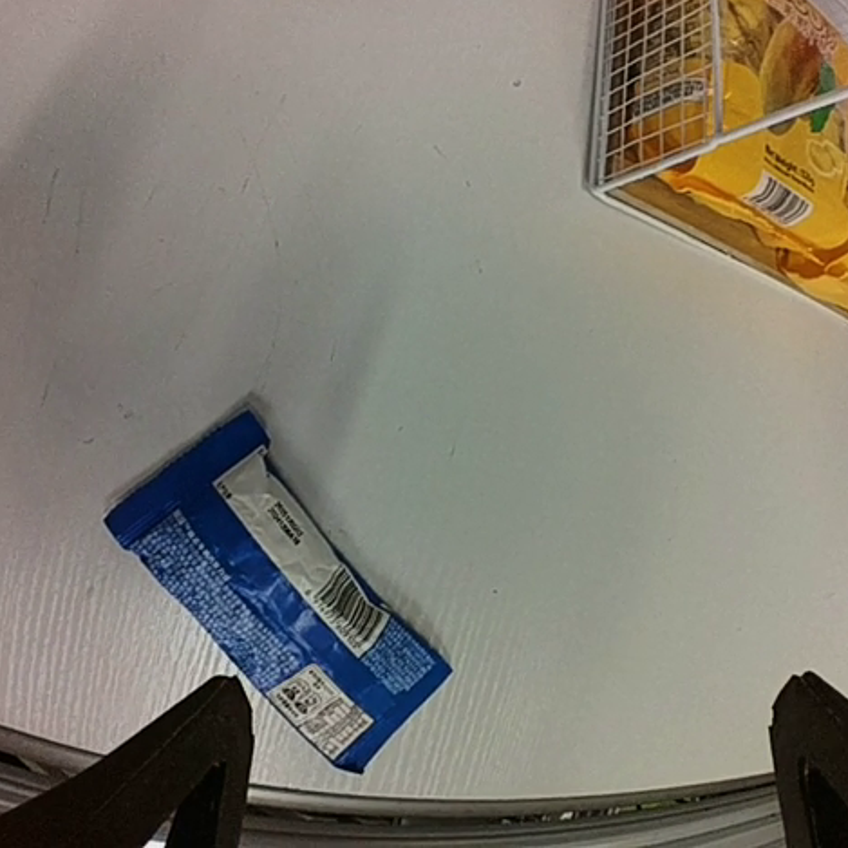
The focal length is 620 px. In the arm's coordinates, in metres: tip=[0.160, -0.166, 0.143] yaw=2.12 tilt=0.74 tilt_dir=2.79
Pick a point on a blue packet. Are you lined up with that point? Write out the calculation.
Blue packet: at (216, 527)
Where the gripper would land, going straight down: (295, 556)
Error right in the image ~ -0.027 m
Error up in the image ~ 0.012 m
Image right, in the arm's axes = (cos(yaw), sin(yaw)) = (cos(2.12), sin(2.12)) = (-0.522, 0.853)
Image up, in the arm's axes = (-sin(yaw), cos(yaw)) = (-0.853, -0.522)
Move = error right * image right + error up * image up = -0.027 * (-0.522, 0.853) + 0.012 * (-0.853, -0.522) = (0.004, -0.029) m
Goal = tip + move = (0.160, -0.166) + (0.004, -0.029) = (0.164, -0.195) m
Distance to move = sqrt(0.004**2 + (-0.029)**2) = 0.029 m
Lined up (within 0.02 m)? 0.029 >= 0.02, so no
